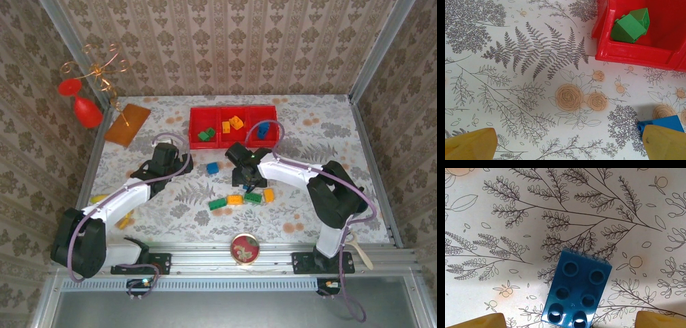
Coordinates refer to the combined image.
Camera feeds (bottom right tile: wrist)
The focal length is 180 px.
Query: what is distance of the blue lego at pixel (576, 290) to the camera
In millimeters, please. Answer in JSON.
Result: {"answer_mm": 112}
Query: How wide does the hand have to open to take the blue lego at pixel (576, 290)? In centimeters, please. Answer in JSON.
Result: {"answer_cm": 3.2}
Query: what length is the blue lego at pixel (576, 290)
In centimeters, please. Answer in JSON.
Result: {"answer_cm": 5.1}
